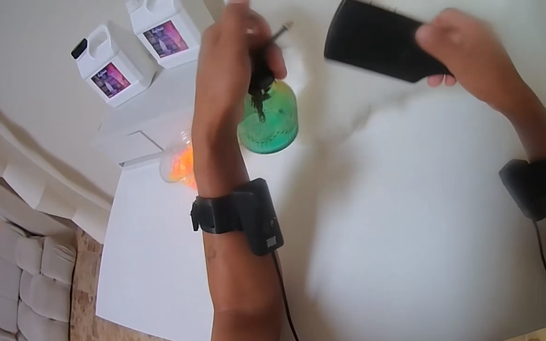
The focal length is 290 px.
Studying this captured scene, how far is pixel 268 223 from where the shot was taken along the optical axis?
0.843 feet

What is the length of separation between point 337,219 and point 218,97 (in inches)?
8.82

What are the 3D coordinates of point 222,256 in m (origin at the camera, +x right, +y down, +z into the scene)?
(-0.053, 0.084, 0.276)

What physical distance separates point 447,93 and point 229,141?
0.340 metres

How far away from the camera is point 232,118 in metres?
0.257

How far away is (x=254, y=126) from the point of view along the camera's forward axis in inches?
12.55

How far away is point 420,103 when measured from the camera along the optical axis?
1.284ft

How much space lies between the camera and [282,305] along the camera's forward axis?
0.283m

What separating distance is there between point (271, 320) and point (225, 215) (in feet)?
0.403

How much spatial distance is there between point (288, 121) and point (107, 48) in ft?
1.354

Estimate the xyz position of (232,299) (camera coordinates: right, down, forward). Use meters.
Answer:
(-0.048, 0.133, 0.278)

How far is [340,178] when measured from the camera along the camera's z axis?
39.3 cm

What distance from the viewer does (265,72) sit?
0.283 metres

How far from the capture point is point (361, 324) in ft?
0.959

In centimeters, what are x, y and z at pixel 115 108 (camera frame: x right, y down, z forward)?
(-36.7, -13.6, 56.9)

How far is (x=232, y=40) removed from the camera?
219 millimetres
